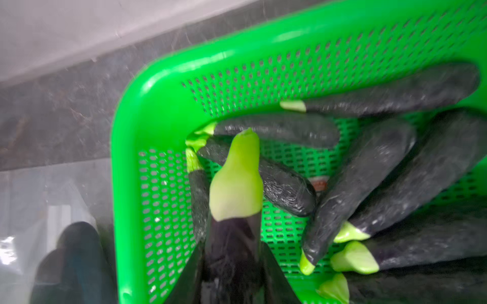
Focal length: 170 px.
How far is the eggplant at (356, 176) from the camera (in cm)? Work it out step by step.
Physical span: about 13.6 cm
Edge pixels: (302, 245), (402, 120)
Apparent span = sqrt((402 - 302)^2 + (245 - 120)^2) = 160 px
Distance = focal length * physical span / apparent span = 170 * 13.6 / 160 = 14.4 cm
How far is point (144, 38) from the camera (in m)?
0.27
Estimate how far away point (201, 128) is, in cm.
20.5
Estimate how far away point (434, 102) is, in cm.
14.3
